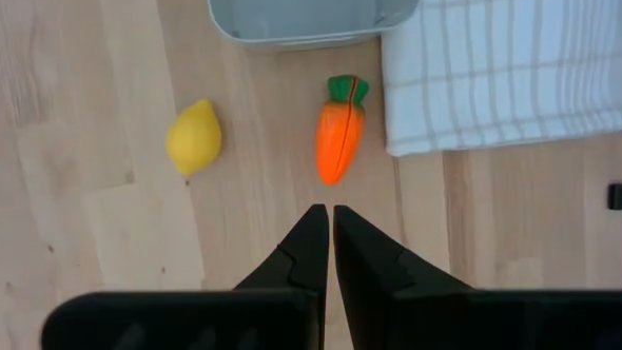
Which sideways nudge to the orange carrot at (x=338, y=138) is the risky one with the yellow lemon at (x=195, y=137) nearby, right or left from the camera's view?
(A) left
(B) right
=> (A) left
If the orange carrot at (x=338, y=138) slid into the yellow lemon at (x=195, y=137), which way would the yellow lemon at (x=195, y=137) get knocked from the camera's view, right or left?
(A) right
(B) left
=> (B) left
